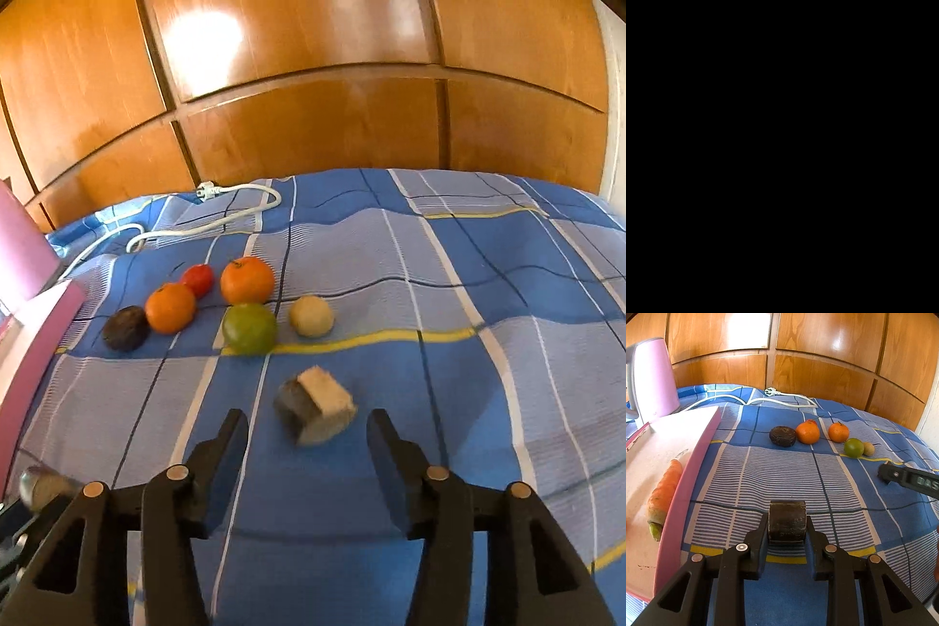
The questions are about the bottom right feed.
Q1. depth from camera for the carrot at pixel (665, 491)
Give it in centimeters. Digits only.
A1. 9.7

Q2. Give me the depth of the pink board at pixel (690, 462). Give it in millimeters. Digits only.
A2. 125

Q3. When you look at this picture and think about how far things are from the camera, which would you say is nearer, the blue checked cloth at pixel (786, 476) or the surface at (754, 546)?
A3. surface at (754, 546)

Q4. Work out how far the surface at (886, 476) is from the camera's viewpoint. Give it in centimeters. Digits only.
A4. 15.7

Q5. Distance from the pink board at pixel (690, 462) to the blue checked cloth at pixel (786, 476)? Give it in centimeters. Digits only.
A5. 10.6

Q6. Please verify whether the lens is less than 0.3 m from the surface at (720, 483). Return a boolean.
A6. True

